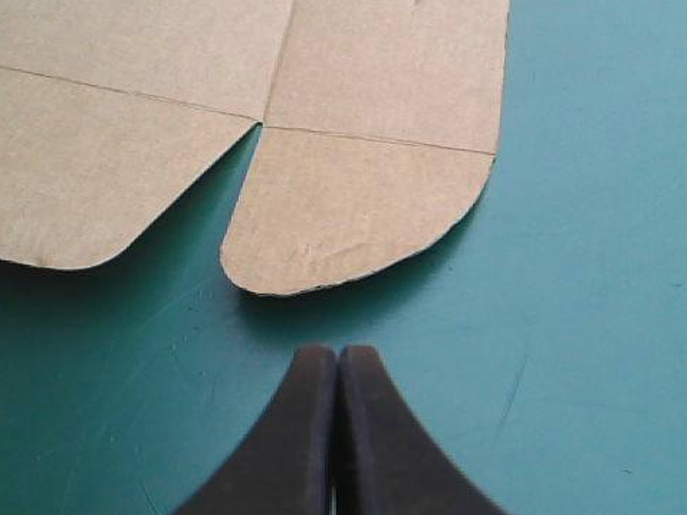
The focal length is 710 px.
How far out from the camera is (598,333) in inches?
9.93

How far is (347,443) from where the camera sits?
3.79 inches

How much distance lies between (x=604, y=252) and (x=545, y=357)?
4.8 centimetres

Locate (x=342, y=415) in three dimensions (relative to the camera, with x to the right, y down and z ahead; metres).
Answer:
(0.000, 0.022, 0.100)

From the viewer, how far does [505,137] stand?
0.289 metres

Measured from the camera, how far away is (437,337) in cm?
25.0

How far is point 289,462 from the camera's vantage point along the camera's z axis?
0.275 feet

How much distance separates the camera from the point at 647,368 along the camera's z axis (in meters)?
0.246

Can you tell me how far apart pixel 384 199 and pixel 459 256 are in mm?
36

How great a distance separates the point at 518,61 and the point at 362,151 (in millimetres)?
84

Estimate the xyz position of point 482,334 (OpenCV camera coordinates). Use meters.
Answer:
(0.048, 0.026, 0.250)

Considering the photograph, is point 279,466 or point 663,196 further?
point 663,196

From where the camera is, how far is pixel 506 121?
293 mm

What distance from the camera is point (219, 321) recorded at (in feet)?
0.849

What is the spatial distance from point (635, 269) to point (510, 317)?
0.050m

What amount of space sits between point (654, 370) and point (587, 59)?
13.7cm

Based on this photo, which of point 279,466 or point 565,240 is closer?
point 279,466

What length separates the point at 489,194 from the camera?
0.276 meters

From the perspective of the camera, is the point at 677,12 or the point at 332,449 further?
the point at 677,12

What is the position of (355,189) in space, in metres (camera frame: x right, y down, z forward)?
(0.005, -0.027, 0.275)

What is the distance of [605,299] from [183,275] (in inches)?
6.04
